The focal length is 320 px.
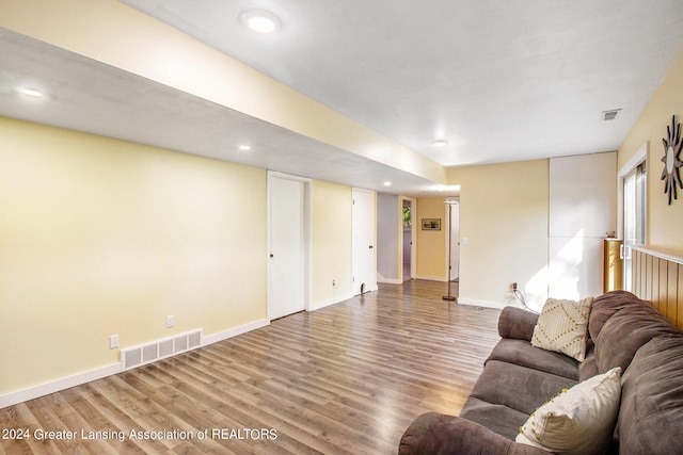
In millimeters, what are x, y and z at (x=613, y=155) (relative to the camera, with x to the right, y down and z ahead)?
(3907, -1044, 4543)

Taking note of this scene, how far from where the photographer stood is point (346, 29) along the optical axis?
174 centimetres

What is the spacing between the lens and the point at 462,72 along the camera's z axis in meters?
2.21

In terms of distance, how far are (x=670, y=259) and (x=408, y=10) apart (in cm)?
180

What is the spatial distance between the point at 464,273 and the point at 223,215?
13.8 feet

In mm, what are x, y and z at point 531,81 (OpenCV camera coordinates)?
(1410, -1082, 2338)

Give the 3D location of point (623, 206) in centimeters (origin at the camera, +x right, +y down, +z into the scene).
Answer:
(384, -29, 430)

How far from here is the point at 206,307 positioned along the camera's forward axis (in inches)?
149

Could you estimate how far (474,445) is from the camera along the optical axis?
3.56 ft

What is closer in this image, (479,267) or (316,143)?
(316,143)

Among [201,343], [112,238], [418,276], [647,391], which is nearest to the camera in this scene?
[647,391]

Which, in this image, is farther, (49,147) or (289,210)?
(289,210)

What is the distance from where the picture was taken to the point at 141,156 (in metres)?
3.18

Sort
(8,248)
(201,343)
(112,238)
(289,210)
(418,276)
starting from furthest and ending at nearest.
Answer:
(418,276) > (289,210) > (201,343) > (112,238) > (8,248)

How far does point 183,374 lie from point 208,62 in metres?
2.70

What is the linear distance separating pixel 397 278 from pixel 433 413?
655 cm

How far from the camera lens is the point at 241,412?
2.35 meters

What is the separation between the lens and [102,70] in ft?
5.30

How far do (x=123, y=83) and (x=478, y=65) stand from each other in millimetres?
2177

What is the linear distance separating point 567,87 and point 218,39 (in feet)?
8.37

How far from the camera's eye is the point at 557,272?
4941mm

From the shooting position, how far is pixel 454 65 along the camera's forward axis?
211 centimetres

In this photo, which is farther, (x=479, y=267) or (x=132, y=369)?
(x=479, y=267)
